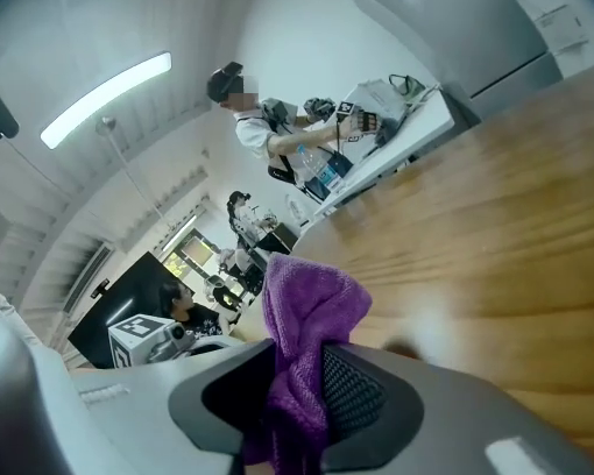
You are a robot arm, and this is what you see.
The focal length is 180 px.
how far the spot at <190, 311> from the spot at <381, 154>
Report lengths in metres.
1.466 m
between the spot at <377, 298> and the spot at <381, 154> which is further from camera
The spot at <381, 154>
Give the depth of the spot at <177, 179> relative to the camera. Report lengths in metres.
3.260 m
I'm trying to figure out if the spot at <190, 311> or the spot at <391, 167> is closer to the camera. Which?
The spot at <391, 167>
